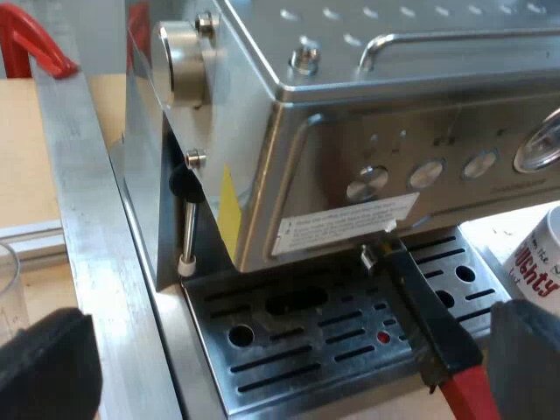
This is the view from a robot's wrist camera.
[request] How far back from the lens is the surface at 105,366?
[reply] approx. 14.6 inches
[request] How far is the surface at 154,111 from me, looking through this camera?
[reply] approx. 12.9 inches
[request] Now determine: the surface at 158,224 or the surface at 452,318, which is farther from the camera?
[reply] the surface at 158,224
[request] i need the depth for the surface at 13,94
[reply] approx. 23.4 inches
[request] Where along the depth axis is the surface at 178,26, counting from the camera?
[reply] approx. 9.0 inches
